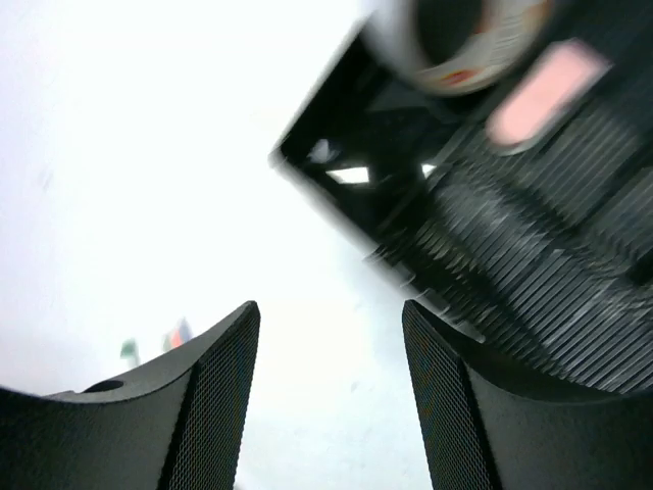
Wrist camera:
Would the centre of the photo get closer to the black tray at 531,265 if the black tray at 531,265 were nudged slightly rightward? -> no
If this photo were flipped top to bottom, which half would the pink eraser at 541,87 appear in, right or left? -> right
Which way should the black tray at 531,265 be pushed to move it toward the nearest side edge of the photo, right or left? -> right
